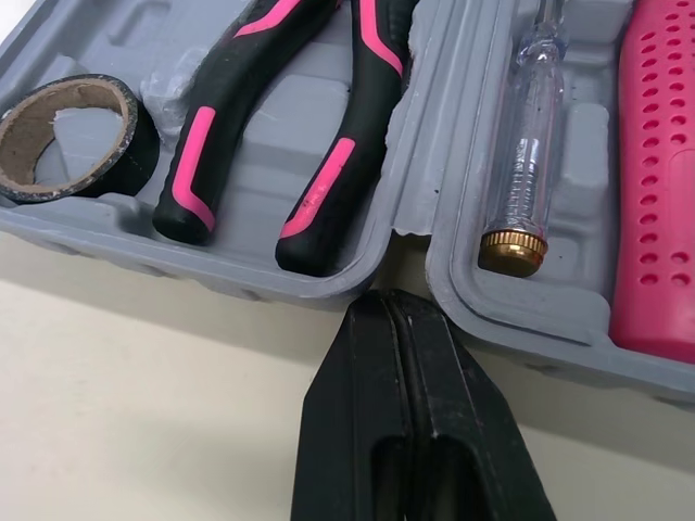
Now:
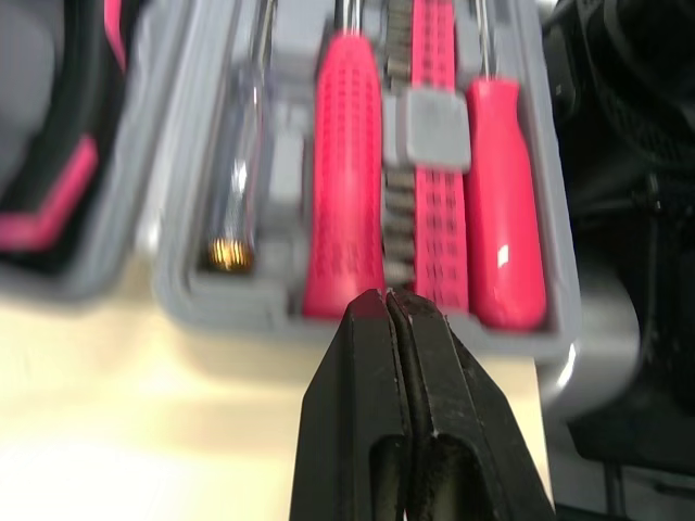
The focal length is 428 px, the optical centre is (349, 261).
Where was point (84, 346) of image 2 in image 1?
hidden
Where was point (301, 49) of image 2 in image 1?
[600, 4]
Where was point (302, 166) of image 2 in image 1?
[606, 146]
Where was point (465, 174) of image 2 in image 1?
out of view
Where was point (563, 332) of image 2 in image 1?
out of view
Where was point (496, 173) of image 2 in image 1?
out of view
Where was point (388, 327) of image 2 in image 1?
on the gripper
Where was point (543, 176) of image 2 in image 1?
out of view
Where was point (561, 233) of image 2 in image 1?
out of view
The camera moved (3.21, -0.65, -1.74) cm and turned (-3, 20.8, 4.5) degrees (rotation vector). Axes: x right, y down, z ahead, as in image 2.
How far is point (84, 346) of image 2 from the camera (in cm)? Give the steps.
Same point in image 1: hidden, so can't triangulate
Depth ≈ 10.2 cm
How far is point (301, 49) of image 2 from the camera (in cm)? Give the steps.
Same point in image 1: (600, 4)
Lens distortion: small
Corrected for the turn = (600, 4) rotated by (3, -20.8, -4.5) degrees = (407, -5)
Shift in x = 407 - 301 = 106 px
Pixels from centre = 407 - 349 = 58 px
Depth = (focal length · move right - pixels from centre · move ahead) / shift = (428 · 3.21 - 58 · (-1.74)) / 106 = (1373.88 - (-100.92)) / 106 = 1474.8 / 106 = 13.9 cm
